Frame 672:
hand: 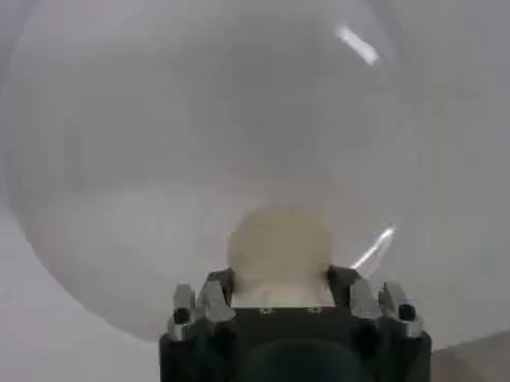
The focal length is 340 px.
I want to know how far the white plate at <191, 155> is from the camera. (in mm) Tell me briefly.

Around 268 mm.

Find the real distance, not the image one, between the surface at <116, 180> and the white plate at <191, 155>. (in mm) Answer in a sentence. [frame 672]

It's about 58 mm.

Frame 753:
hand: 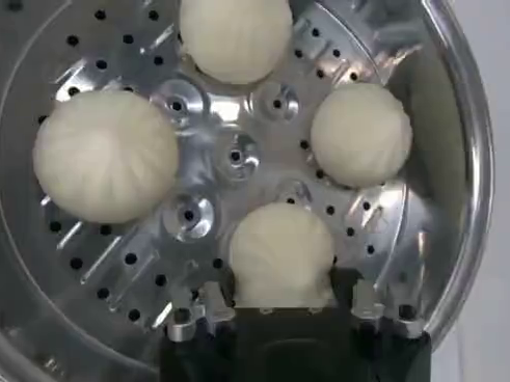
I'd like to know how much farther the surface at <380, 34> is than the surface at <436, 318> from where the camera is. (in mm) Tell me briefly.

Around 62 mm, I think.

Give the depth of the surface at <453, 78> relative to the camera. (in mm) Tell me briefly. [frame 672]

Maybe 314 mm.

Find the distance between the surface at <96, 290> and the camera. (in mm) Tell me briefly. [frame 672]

Around 253 mm.

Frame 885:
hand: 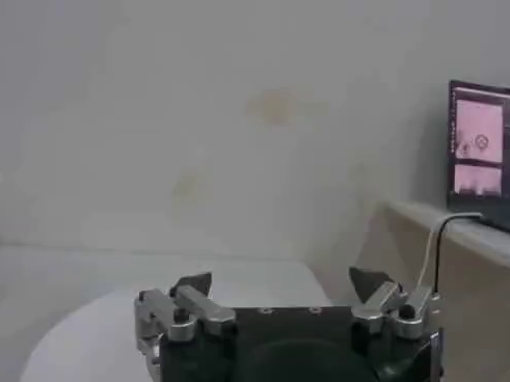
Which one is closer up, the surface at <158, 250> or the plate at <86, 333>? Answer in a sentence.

Pretty sure it's the plate at <86, 333>.

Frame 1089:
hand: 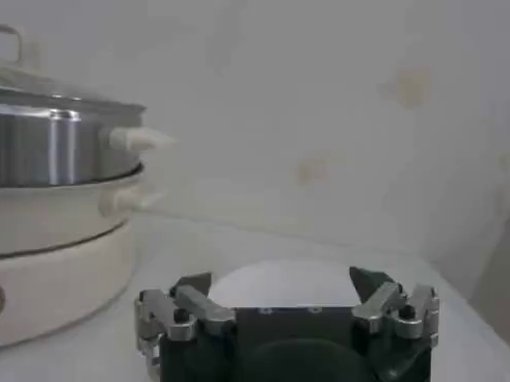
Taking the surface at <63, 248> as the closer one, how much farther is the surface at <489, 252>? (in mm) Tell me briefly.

Close to 343 mm.

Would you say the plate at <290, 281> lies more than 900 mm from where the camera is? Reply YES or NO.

NO

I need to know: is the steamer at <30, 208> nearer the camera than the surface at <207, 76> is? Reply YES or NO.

YES

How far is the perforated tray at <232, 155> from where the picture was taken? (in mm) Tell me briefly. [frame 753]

Close to 232 mm.

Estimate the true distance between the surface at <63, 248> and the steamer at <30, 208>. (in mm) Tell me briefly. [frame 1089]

Looks like 52 mm.

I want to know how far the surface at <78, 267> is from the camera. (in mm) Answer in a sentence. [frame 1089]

I'd estimate 326 mm.

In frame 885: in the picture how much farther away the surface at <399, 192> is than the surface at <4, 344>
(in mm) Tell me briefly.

By about 340 mm.

